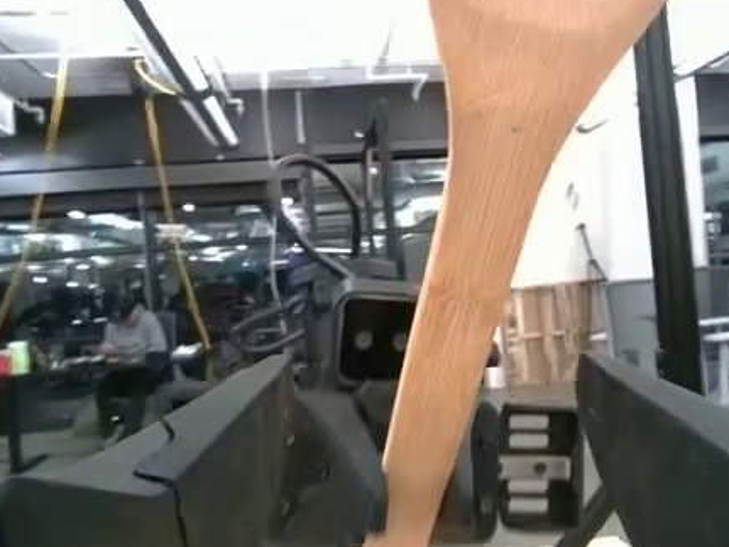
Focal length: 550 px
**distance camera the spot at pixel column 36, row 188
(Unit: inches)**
About 176.8 inches

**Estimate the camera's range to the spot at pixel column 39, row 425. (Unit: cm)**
About 420.7 centimetres

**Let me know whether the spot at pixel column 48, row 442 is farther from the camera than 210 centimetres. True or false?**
True

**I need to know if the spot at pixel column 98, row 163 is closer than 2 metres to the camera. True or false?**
False

